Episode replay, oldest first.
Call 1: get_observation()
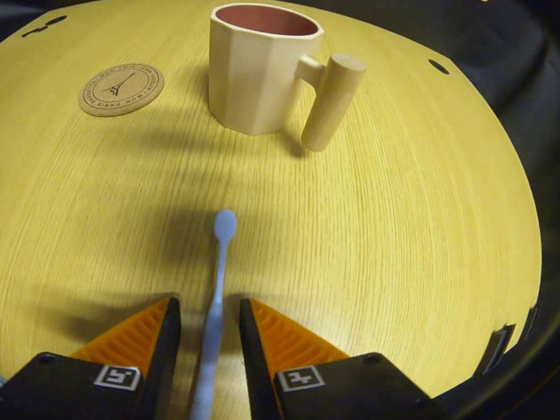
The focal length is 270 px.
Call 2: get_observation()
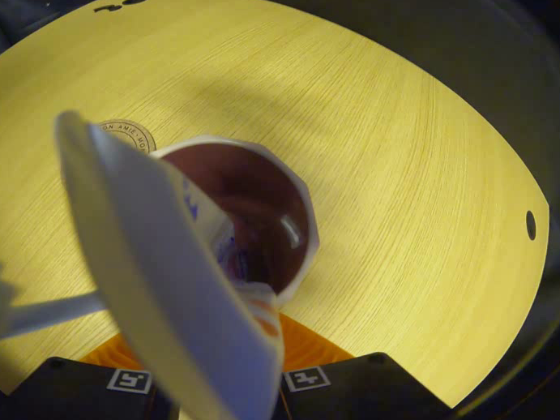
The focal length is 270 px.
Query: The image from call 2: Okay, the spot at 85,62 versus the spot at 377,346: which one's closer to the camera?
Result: The spot at 377,346 sits closer.
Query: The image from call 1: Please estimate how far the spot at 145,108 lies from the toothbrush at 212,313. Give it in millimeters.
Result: Around 191 millimeters, point to point.
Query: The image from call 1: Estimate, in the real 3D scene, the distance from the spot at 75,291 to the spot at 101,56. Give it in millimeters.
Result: Around 298 millimeters, point to point.
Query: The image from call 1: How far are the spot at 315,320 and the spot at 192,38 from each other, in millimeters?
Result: 362 millimeters or so.
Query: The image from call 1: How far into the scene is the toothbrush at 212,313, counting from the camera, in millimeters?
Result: The depth is 136 millimeters.
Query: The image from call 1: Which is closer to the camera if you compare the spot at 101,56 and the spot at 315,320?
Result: The spot at 315,320, by the look of it.
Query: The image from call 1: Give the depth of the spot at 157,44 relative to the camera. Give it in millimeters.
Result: 236 millimeters, roughly.
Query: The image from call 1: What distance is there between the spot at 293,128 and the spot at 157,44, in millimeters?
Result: Roughly 214 millimeters in a straight line.
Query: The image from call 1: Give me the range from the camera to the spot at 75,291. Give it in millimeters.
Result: 121 millimeters.
